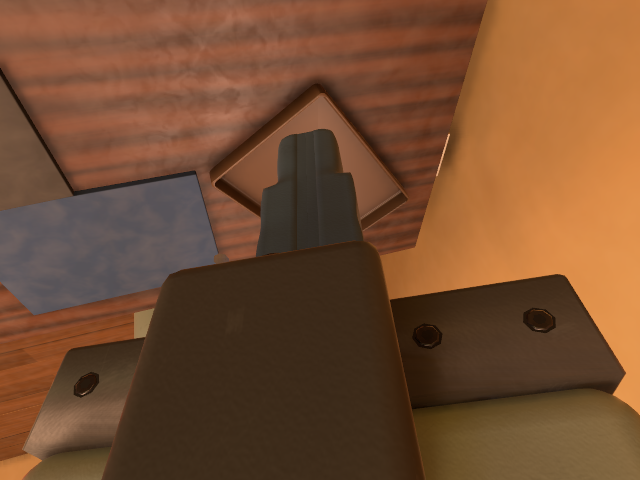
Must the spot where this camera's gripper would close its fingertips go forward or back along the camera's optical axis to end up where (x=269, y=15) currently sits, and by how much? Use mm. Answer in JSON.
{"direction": "forward", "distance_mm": 396}

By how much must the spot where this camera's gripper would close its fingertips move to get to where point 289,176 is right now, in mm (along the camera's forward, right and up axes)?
(-29, -7, -9)

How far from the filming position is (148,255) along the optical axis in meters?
0.80

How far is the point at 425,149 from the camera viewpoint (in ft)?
2.69

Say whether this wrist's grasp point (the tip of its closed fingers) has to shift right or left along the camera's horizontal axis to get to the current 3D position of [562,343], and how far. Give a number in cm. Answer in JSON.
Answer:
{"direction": "right", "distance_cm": 3.9}

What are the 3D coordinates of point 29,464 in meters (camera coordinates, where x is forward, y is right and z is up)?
(2.365, -1.654, -1.278)

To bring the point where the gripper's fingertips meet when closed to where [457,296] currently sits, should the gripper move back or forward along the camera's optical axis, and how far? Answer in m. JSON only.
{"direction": "back", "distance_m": 0.083}

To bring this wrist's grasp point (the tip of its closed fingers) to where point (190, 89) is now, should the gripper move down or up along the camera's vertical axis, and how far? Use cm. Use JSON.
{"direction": "up", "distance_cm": 18.7}

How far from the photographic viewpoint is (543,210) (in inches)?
28.24

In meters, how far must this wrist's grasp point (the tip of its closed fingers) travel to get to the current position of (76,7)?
0.50

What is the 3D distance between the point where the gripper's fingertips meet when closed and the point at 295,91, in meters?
0.53

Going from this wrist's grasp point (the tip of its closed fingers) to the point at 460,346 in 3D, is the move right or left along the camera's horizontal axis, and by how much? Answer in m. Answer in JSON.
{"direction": "right", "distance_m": 0.025}

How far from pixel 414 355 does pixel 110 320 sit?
1.89m

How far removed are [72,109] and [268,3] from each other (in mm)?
302

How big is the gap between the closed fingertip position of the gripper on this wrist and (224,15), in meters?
0.48

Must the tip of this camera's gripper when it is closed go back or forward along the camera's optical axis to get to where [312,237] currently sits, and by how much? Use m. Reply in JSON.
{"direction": "back", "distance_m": 0.050}

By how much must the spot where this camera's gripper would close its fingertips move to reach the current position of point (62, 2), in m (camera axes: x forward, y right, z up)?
(0.321, -0.293, 0.244)

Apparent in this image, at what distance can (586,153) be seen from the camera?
1.999 feet

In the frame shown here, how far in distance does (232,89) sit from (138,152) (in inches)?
7.02

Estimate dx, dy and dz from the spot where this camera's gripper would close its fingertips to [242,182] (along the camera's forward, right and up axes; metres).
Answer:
(0.587, -0.136, 0.074)
